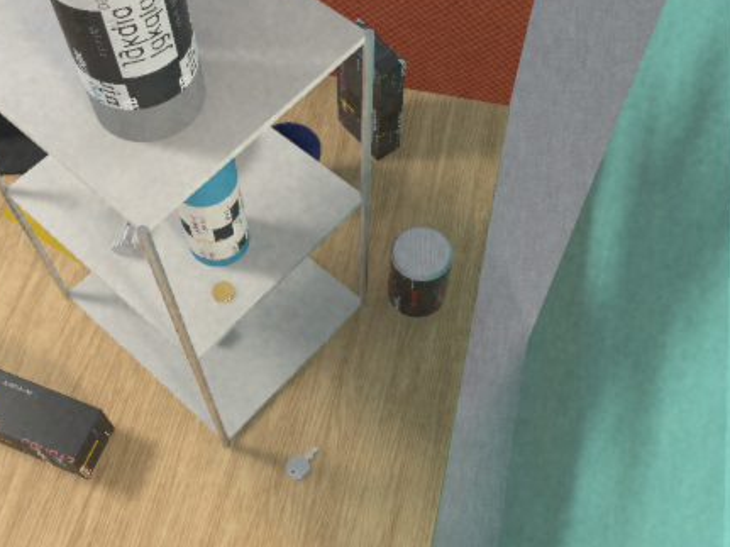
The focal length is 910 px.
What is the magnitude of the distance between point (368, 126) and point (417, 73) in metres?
0.92

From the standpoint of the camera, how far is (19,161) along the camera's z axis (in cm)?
126.0

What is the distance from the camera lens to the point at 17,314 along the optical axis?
116.2cm

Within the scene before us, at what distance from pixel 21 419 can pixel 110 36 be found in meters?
0.60

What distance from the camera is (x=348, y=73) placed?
3.901ft

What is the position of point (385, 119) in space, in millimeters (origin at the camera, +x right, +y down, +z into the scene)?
(27, -204, 1201)

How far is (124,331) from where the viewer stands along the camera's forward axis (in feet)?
3.75

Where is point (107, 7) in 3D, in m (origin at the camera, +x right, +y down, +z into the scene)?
(-0.160, -0.165, 0.553)

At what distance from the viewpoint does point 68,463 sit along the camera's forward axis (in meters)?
1.01

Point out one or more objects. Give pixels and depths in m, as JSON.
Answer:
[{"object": "can", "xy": [419, 271], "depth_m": 1.073}, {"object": "box", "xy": [21, 415], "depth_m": 1.029}]

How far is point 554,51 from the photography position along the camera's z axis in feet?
7.93

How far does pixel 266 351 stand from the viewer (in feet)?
3.72

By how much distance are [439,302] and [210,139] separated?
53.0cm

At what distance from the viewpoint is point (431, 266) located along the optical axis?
1076 mm
